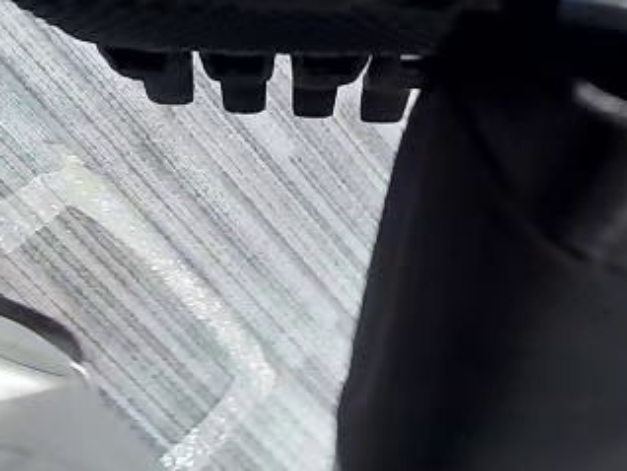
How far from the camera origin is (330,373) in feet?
2.20

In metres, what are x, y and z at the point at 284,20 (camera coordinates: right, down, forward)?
(-0.003, -0.026, 0.068)

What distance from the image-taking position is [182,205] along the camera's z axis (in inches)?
23.72

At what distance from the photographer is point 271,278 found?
0.64m

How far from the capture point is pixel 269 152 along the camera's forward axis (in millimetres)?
642

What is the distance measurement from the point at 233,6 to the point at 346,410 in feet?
0.16

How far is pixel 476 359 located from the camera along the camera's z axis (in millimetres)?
55

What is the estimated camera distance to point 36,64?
0.54 m

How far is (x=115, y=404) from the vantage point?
57.6 centimetres

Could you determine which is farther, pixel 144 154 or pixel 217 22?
pixel 144 154

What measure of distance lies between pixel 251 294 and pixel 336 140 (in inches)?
7.94

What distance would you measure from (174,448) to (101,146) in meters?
0.31

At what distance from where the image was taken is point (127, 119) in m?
0.58

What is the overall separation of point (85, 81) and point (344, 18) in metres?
0.56

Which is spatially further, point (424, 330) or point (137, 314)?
point (137, 314)

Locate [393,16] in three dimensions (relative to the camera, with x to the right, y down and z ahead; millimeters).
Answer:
(9, -23, 61)

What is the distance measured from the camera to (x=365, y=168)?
69.2 centimetres

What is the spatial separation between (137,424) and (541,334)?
0.59 meters

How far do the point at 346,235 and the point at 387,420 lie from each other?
0.62 meters

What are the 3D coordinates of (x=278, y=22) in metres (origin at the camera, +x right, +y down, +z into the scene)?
(-0.004, -0.025, 0.068)

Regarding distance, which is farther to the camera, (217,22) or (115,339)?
(115,339)
